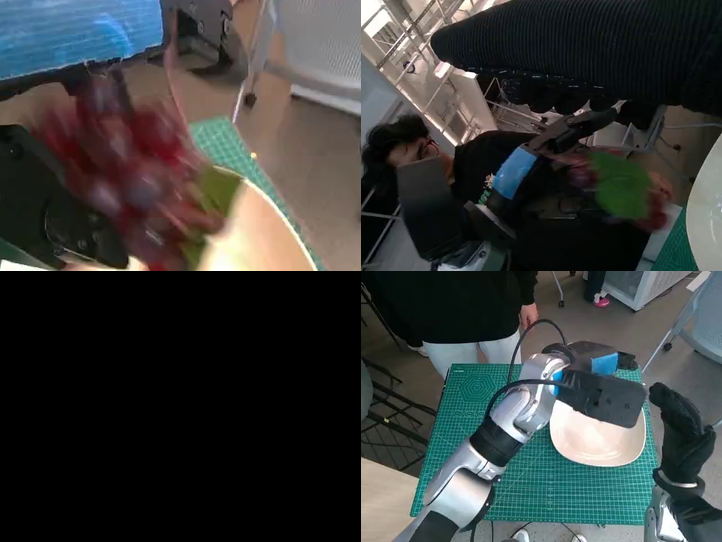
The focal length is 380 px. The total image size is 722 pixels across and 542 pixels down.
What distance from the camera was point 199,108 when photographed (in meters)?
1.645

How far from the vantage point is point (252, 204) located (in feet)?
1.087

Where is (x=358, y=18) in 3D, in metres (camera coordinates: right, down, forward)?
(0.415, -0.273, 0.879)

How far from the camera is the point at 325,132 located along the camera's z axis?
1.532 m

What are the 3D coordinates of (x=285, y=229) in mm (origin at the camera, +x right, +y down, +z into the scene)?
(85, 77, 310)

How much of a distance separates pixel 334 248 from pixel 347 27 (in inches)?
25.86

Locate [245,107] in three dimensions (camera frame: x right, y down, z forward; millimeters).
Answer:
(280, -122, 1626)

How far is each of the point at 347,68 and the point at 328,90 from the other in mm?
80

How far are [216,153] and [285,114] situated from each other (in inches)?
48.83

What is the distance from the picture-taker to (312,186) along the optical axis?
132.6cm

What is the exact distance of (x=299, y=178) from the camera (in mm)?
1352

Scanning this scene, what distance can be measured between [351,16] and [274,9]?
19.8 centimetres

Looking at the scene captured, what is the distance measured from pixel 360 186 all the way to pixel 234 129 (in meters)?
1.048

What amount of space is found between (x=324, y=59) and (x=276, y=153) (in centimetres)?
50.4

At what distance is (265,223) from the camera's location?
0.322m

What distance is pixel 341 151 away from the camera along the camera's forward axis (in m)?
1.459

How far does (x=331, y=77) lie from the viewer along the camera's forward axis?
3.406 ft

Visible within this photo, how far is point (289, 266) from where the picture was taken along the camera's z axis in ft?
0.991
